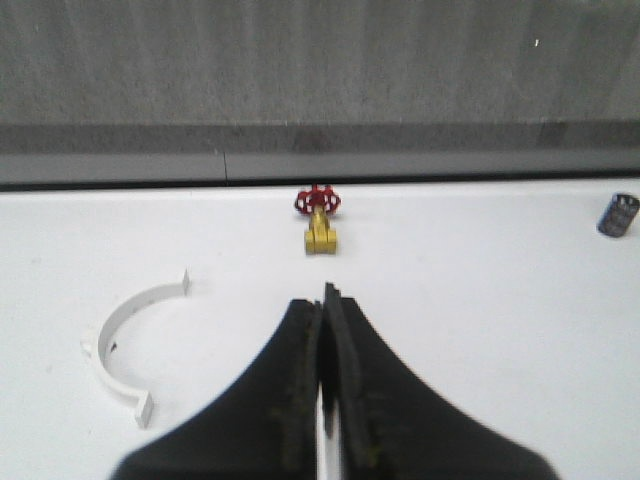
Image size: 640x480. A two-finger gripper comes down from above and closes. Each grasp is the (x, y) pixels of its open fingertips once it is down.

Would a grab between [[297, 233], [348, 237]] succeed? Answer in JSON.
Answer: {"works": true}

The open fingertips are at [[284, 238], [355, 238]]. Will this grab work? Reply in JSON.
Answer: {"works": true}

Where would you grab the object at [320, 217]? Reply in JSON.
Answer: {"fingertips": [[299, 224], [338, 224]]}

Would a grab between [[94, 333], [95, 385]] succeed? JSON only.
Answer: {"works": false, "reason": "too_narrow"}

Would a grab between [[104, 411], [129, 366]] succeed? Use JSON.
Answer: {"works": true}

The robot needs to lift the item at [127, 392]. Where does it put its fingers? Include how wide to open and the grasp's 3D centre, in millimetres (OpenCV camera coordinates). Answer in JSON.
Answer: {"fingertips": [[92, 311], [152, 316]], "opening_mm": 56, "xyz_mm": [-180, 87, 448]}

